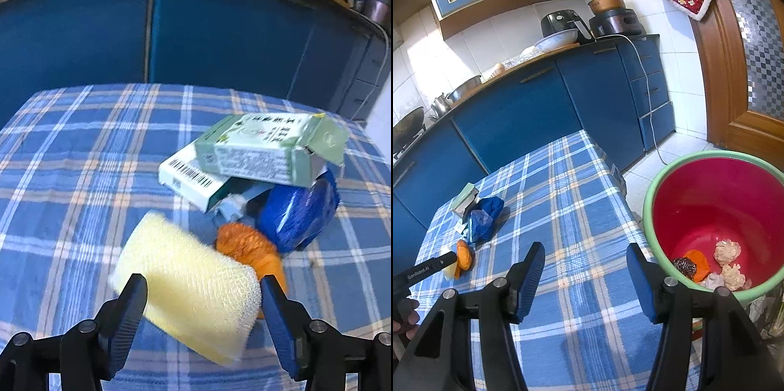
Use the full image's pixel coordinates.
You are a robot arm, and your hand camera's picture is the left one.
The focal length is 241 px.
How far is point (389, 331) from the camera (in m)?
0.14
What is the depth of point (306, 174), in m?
0.13
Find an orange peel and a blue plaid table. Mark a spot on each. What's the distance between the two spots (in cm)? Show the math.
Orange peel: pixel (246, 248), depth ~ 14.5 cm
Blue plaid table: pixel (55, 184), depth ~ 18.3 cm
Offset in the image plane ~ 16.5 cm
Depth offset = 18.3 - 14.5 = 3.8 cm
Total distance = sqrt(offset in the image plane**2 + depth offset**2) = sqrt(16.5**2 + 3.8**2) = 16.9 cm
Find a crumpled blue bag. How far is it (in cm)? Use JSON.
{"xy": [301, 211], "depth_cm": 15.1}
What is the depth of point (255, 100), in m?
0.32
